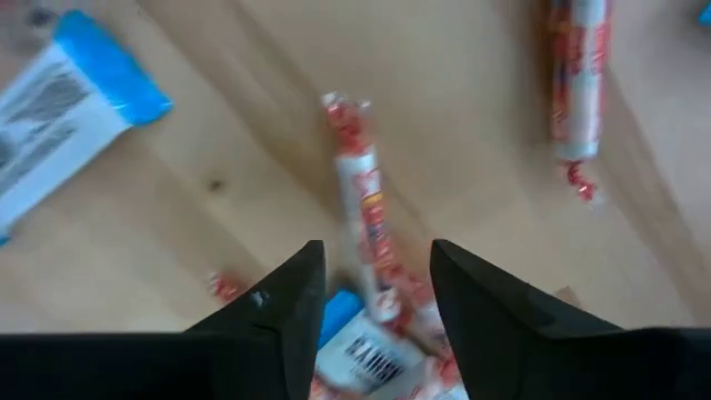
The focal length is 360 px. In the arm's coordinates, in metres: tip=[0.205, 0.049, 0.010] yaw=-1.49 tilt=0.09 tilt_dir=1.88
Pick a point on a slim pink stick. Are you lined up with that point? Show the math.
Slim pink stick: at (364, 222)
Where the gripper would land: (389, 231)
Error right in the picture ≈ -0.009 m
Error up in the picture ≈ 0.004 m
Picture right, in the arm's axes = (cos(yaw), sin(yaw)) = (cos(-1.49), sin(-1.49)) = (0.081, -0.997)
Picture up, in the arm's axes = (-sin(yaw), cos(yaw)) = (0.997, 0.081)
Move = error right × picture right + error up × picture up = -0.009 × (0.081, -0.997) + 0.004 × (0.997, 0.081) = (0.003, 0.009) m
Goal = tip + move = (0.205, 0.049) + (0.003, 0.009) = (0.208, 0.058) m
Distance to move = √(0.003² + 0.009²) = 0.009 m
Lined up (within 0.02 m)? 0.009 < 0.02, so yes
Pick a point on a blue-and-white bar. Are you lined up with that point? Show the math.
Blue-and-white bar: at (361, 361)
Where the gripper would land: (389, 231)
Error right in the picture ≈ -0.009 m
Error up in the picture ≈ -0.052 m
Picture right, in the arm's axes = (cos(yaw), sin(yaw)) = (cos(-1.49), sin(-1.49)) = (0.081, -0.997)
Picture up, in the arm's axes = (-sin(yaw), cos(yaw)) = (0.997, 0.081)
Move = error right × picture right + error up × picture up = -0.009 × (0.081, -0.997) + (-0.052) × (0.997, 0.081) = (-0.053, 0.005) m
Goal = tip + move = (0.205, 0.049) + (-0.053, 0.005) = (0.152, 0.054) m
Distance to move = √((-0.053)² + 0.005²) = 0.053 m
Lined up (within 0.02 m)? 0.053 ≥ 0.02, so no
